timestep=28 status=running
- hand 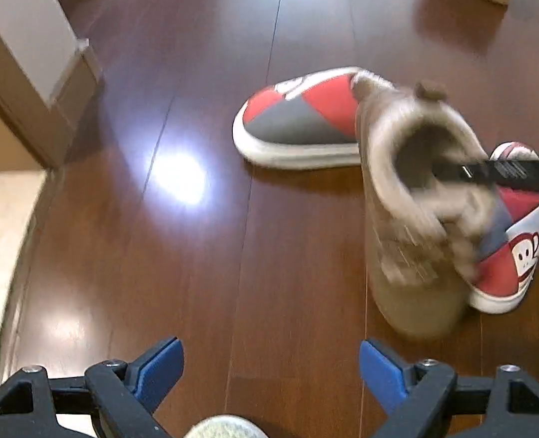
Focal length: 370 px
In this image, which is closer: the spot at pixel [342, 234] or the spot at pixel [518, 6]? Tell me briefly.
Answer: That's the spot at pixel [342, 234].
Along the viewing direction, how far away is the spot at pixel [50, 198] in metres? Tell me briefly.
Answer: It's about 0.490 m away.
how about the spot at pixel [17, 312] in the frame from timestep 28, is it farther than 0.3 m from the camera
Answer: yes
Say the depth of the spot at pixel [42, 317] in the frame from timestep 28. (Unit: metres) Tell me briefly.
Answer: Close to 0.411 m.
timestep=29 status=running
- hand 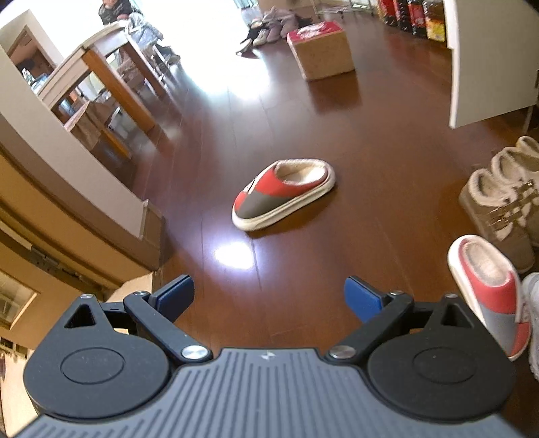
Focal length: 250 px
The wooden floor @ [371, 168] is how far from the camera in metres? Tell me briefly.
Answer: 0.591 m from the camera.
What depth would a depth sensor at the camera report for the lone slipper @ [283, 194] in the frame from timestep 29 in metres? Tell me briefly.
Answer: The depth is 0.562 m.
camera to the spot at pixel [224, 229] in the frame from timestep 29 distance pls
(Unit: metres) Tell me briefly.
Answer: Roughly 0.659 m from the viewpoint.
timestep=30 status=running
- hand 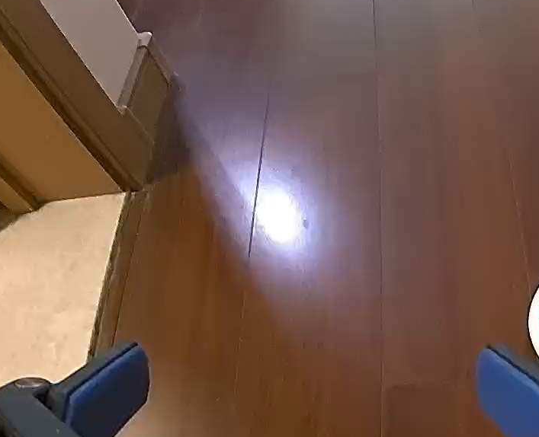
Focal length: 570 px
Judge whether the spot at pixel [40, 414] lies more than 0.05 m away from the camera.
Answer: yes
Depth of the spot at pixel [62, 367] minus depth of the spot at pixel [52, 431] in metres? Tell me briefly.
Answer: The spot at pixel [62, 367] sits 0.527 m further back.
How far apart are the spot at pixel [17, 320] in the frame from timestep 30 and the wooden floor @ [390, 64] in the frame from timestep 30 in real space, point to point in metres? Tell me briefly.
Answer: They're about 0.573 m apart.
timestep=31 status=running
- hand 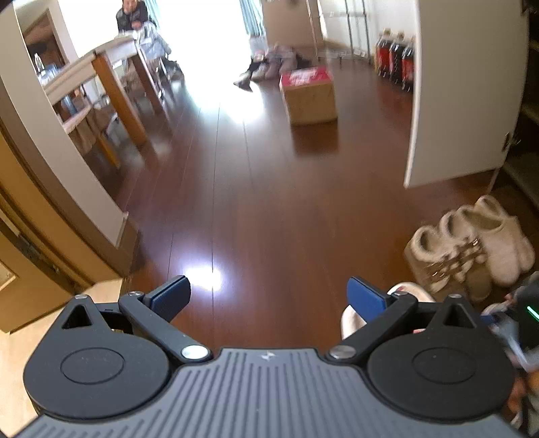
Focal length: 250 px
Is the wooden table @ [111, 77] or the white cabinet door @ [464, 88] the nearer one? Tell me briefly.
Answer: Looks like the white cabinet door.
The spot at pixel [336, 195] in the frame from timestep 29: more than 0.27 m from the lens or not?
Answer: yes
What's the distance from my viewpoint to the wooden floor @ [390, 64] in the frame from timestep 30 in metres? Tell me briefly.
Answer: It's roughly 0.701 m from the lens.
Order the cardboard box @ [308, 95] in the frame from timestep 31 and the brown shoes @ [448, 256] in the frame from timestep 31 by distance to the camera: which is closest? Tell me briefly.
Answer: I'd say the brown shoes.
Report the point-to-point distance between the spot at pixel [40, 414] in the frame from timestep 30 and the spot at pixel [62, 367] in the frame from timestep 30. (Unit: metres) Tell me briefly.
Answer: Estimated: 0.575 m.
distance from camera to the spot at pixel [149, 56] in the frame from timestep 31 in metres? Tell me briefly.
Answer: Estimated at 2.027 m.
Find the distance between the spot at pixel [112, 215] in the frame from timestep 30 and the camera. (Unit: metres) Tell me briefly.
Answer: Maybe 0.702 m.
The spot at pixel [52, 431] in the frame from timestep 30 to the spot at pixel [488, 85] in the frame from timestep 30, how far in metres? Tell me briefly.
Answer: About 0.657 m, straight-line.
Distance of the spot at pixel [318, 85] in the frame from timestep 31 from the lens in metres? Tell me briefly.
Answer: 0.944 m, roughly.
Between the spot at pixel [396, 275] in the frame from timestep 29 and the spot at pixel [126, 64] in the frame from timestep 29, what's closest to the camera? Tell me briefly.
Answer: The spot at pixel [396, 275] in the frame from timestep 29, by the look of it.
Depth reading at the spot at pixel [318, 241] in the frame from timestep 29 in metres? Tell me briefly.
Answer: Its depth is about 0.542 m.
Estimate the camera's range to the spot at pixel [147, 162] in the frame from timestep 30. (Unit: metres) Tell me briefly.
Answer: I'd estimate 0.731 m.
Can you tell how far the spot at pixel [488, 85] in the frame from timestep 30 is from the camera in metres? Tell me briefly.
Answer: I'd say 0.637 m.
